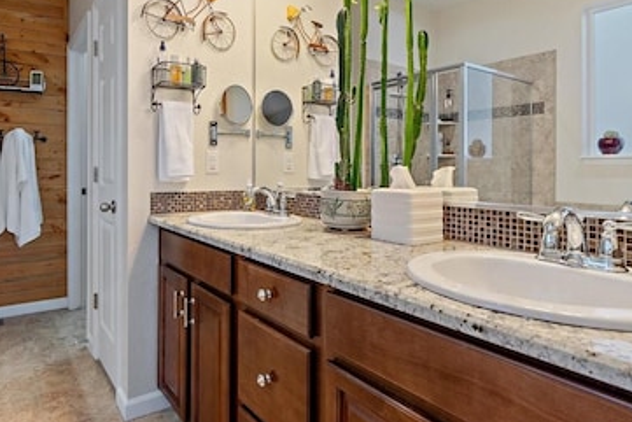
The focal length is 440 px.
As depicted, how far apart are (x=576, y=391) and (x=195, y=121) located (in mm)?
1749

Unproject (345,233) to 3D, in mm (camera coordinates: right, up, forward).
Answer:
(84, -72, 1549)

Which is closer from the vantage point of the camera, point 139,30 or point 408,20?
point 408,20

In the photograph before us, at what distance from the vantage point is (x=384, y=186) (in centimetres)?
155

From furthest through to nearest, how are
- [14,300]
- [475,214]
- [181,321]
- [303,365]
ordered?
[14,300]
[181,321]
[475,214]
[303,365]

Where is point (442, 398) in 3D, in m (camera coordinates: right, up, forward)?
(0.19, -0.30, 0.77)

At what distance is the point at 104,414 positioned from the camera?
6.22ft

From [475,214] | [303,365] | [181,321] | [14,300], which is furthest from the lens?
[14,300]

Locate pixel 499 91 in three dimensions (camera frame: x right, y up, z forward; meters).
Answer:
(0.48, 0.33, 1.27)

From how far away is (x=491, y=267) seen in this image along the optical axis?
1106mm

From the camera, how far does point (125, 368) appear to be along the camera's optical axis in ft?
6.19

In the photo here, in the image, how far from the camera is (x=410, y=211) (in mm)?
1309

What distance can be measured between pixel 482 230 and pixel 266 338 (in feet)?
2.19

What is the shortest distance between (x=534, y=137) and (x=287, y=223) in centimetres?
88

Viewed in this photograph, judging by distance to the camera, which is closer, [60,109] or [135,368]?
[135,368]

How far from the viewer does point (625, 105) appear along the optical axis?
42.1 inches

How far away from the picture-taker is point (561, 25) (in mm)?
1154

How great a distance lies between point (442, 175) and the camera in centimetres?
143

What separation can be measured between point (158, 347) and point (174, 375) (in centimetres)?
22

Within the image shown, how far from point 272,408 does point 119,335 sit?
3.48 feet

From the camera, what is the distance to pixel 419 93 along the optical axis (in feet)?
4.79

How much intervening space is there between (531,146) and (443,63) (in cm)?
37
